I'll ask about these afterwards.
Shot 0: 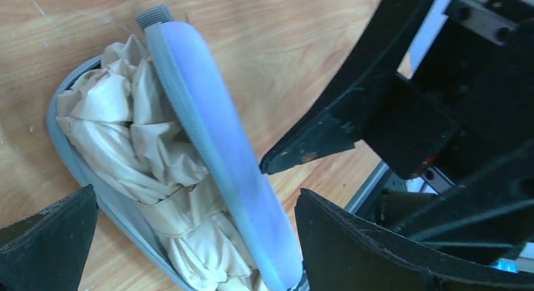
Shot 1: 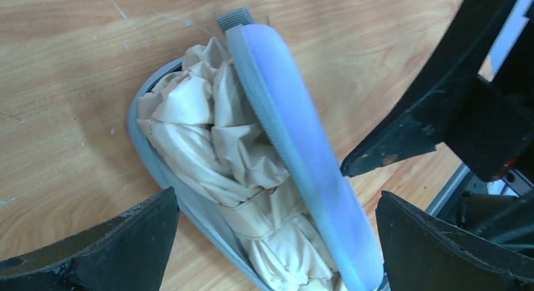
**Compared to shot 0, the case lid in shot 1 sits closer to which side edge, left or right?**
right

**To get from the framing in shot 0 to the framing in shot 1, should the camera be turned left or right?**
left

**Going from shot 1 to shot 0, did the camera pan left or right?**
right

